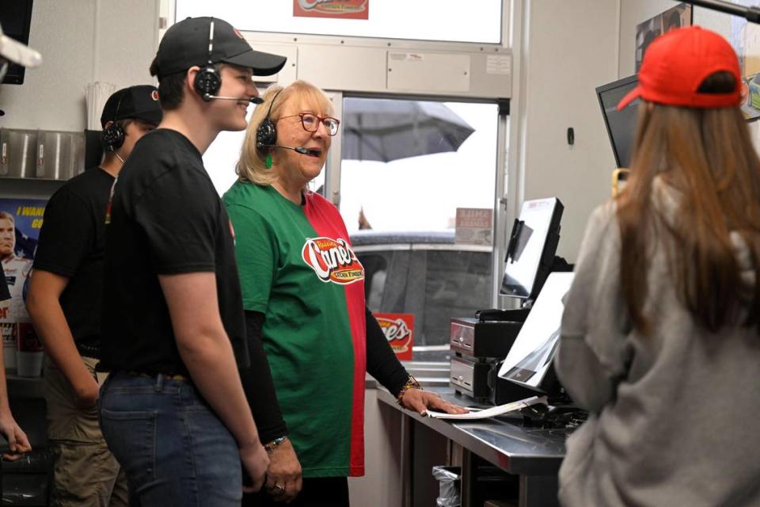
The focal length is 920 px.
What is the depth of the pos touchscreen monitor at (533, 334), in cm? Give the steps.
Edges: (567, 272), (523, 386)
Actual size ≈ 31.8 cm
Size in pixels = √((567 - 523)² + (386 - 272)²) = 122 px
Distance = focal length · actual size / size in pixels = 920 · 31.8 / 122 = 239.8 cm
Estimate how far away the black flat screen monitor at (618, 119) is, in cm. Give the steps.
Edges: (606, 83), (629, 167)
Actual size ≈ 25.8 cm
Size in pixels = √((629 - 606)² + (167 - 83)²) = 87 px
Distance = focal length · actual size / size in pixels = 920 · 25.8 / 87 = 272.8 cm
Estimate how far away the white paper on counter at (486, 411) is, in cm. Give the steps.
Edges: (427, 417), (546, 401)
Actual size ≈ 29.7 cm
Size in pixels = √((546 - 427)² + (417 - 401)²) = 120 px
Distance = focal length · actual size / size in pixels = 920 · 29.7 / 120 = 227.7 cm
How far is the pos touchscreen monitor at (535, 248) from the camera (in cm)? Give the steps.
Edges: (543, 198), (521, 299)
Actual size ≈ 34.3 cm
Size in pixels = √((543 - 521)² + (299 - 198)²) = 103 px
Distance = focal length · actual size / size in pixels = 920 · 34.3 / 103 = 306.4 cm
